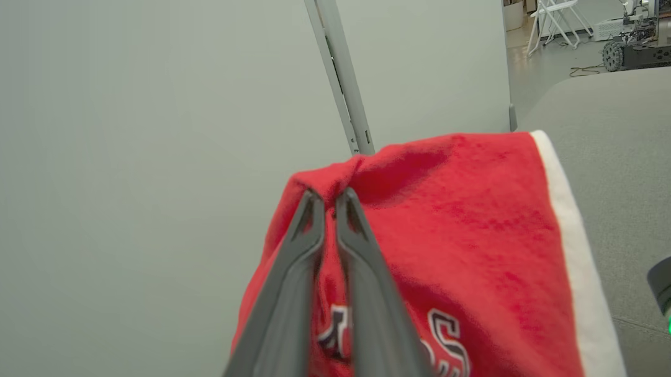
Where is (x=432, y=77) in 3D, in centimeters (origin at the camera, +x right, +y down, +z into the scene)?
(30.1, -34.5, 93.1)

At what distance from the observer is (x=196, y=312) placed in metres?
0.520

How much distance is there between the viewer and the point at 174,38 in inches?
17.07

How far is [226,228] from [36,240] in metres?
0.263

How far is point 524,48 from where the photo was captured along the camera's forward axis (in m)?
3.322

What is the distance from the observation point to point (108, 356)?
431mm

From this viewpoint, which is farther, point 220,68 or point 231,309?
point 231,309

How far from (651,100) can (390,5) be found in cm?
69.0

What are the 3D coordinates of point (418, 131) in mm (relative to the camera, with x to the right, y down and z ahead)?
(251, -172, 917)

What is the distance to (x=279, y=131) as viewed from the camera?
1.945ft

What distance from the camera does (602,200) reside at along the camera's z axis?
1.616ft

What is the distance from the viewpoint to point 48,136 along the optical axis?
1.139 feet

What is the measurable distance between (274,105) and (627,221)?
0.599 metres

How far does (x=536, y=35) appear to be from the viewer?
124.23 inches

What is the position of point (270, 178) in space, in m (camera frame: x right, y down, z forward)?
(-0.128, -0.021, 0.594)

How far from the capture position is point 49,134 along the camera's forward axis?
348 millimetres

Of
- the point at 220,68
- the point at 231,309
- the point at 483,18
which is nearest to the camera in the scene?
the point at 220,68

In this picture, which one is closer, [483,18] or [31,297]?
[31,297]

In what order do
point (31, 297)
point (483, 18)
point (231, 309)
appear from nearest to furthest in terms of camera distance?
point (31, 297) < point (231, 309) < point (483, 18)

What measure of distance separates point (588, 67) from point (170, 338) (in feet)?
9.758

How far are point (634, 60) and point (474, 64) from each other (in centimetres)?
166.9

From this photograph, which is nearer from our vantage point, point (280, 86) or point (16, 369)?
point (16, 369)

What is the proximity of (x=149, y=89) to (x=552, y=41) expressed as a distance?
4019 millimetres
